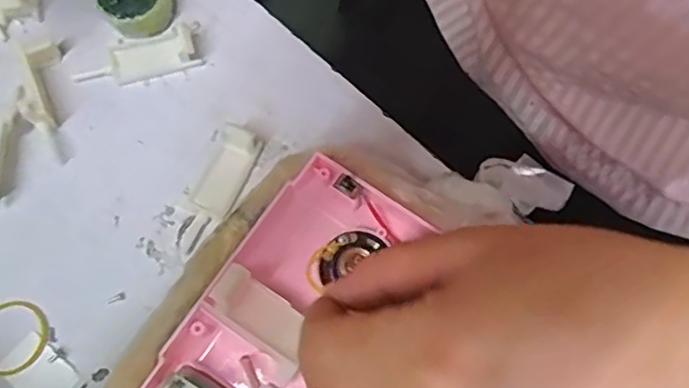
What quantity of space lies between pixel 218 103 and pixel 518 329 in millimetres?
192

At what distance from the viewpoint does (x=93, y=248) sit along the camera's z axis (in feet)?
0.90

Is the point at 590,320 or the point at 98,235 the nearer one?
the point at 590,320

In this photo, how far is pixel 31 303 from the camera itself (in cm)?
26.6

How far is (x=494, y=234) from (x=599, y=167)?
166mm

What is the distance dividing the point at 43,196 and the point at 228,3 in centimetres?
12.6

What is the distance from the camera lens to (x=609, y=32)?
9.05 inches

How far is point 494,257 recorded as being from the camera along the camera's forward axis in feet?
0.56

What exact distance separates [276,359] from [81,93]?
15.9 cm

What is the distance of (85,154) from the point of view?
28.7 cm

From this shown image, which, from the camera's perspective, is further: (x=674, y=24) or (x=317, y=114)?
(x=317, y=114)

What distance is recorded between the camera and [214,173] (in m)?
0.28

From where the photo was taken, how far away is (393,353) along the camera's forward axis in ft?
0.51

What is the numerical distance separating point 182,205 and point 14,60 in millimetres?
111

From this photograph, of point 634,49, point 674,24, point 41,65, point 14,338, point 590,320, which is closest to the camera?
point 590,320

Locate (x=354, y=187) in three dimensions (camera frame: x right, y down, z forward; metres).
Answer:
(0.004, -0.002, 0.235)

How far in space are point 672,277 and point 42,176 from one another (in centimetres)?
25.7

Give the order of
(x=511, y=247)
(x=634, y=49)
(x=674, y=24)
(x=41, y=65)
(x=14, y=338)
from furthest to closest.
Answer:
(x=41, y=65) → (x=14, y=338) → (x=634, y=49) → (x=674, y=24) → (x=511, y=247)

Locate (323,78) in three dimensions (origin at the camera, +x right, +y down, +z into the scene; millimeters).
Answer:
(-10, -56, 297)

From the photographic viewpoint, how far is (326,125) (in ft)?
0.95

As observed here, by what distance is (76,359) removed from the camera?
26.1 cm

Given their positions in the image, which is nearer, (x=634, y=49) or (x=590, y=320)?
(x=590, y=320)

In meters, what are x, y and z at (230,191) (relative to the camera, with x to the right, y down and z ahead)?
(-0.051, -0.001, 0.279)
